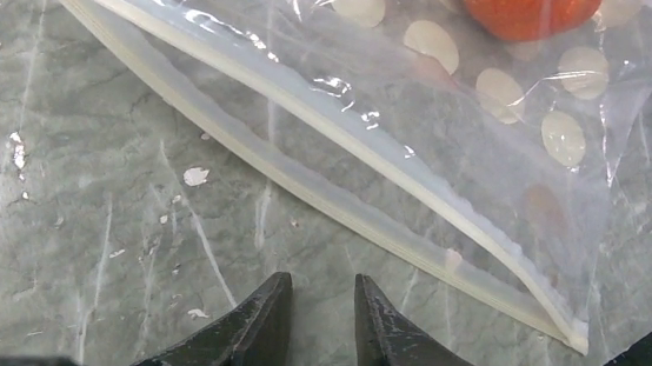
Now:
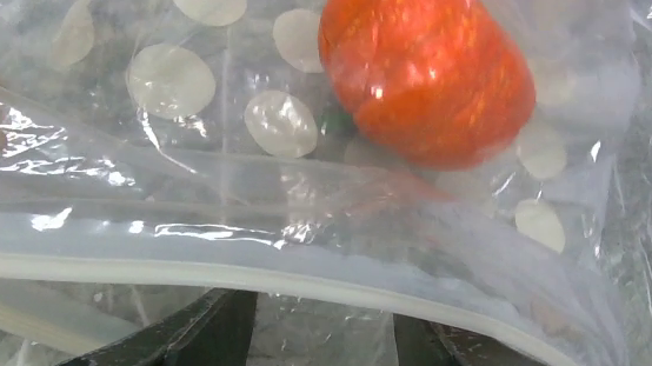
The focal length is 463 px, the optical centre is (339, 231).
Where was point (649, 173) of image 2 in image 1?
out of view
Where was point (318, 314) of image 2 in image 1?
[358, 243]
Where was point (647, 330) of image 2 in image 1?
out of view
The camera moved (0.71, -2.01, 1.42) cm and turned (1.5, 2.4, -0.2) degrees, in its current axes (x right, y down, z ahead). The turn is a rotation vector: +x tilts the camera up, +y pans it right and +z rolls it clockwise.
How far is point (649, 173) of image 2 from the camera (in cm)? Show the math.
In image 1: out of view, so can't triangulate
Estimated depth: about 27.1 cm
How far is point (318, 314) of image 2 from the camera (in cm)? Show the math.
In image 1: (358, 243)
Lens distortion: small
Without the rotation = (358, 243) rotated by (-1.5, -2.4, 0.2) degrees = (339, 255)
Shift in y = 255 - 314 = -59 px
Pixels from centre = 255 - 231 = 24 px
Depth = (focal length * move down - pixels from centre * move ahead) / shift = (463 * (-2.01) - 24 * 1.42) / (-59) = (-930.63 - 34.08) / (-59) = -964.71 / (-59) = 16.4 cm
